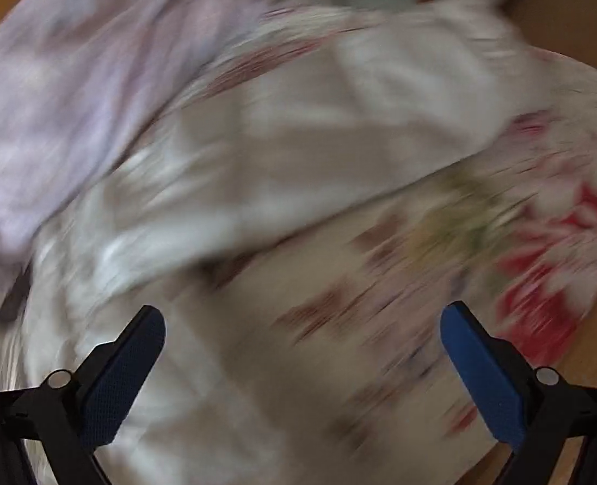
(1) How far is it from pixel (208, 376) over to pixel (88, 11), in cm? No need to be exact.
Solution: ~48 centimeters
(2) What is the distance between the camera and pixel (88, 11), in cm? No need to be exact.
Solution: 31 centimeters from the camera.
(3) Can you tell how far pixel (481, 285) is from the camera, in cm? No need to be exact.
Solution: 15 centimeters, roughly.
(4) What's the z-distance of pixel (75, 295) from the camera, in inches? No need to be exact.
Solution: Roughly 12 inches.
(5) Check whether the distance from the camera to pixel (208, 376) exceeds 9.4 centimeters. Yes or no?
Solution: yes
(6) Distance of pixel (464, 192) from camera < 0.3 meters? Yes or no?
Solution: yes
